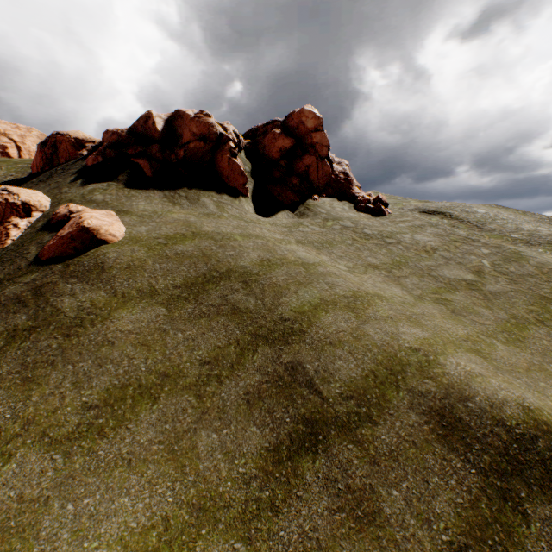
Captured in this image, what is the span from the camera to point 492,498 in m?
5.88

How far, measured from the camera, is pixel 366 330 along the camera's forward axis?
9492 millimetres

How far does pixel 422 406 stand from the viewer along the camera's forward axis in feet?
24.4

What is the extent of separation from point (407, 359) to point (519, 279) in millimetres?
12659

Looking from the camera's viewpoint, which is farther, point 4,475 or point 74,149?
point 74,149

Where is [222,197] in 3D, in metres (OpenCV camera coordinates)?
(-3.68, -5.41, 19.12)

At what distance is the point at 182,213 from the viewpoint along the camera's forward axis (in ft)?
51.6

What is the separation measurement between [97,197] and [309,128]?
61.5 feet

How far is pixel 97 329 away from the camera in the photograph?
873 centimetres

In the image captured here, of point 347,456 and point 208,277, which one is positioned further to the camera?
point 208,277

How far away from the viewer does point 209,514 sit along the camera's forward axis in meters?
5.74

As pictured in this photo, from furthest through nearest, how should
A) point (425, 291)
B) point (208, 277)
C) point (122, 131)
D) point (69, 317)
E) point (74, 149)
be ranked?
point (74, 149) → point (122, 131) → point (425, 291) → point (208, 277) → point (69, 317)

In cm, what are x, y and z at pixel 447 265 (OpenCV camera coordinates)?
(1062, -67, 1712)

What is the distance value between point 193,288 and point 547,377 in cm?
1297

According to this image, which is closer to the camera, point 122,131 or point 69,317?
point 69,317

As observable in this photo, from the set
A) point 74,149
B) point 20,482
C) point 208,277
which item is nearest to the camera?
point 20,482

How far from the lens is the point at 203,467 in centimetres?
640

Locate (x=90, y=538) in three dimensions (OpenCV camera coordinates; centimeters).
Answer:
(-348, 494, 519)

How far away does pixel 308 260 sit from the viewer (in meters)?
13.4

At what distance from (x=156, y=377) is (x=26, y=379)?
10.7ft

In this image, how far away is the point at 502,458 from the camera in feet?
20.9

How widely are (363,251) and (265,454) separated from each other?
1382 cm

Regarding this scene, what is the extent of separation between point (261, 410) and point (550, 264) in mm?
20644
